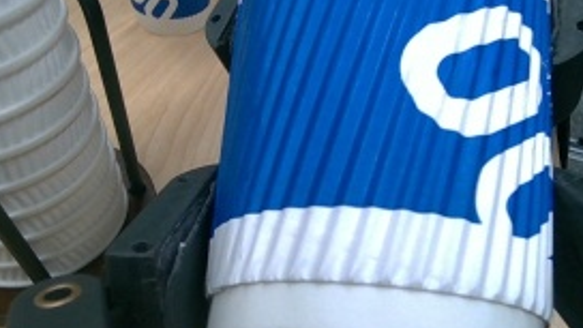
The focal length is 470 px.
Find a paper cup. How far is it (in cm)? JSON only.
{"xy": [380, 262], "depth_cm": 6.0}
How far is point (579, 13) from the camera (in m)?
0.11
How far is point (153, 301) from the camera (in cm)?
6.7
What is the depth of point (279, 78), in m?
0.07
